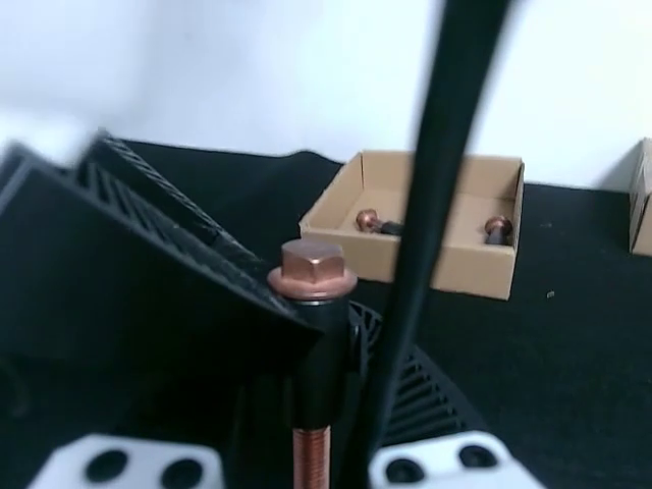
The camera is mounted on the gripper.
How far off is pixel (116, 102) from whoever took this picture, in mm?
around 591 mm

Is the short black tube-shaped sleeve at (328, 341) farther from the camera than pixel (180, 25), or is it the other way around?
pixel (180, 25)

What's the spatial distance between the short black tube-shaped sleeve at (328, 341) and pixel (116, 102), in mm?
around 594 mm

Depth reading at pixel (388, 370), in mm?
around 93 mm

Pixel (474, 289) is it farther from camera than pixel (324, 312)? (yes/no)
yes

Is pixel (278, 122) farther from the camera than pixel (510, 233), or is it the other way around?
pixel (278, 122)

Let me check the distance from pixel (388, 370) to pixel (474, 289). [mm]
around 244 mm

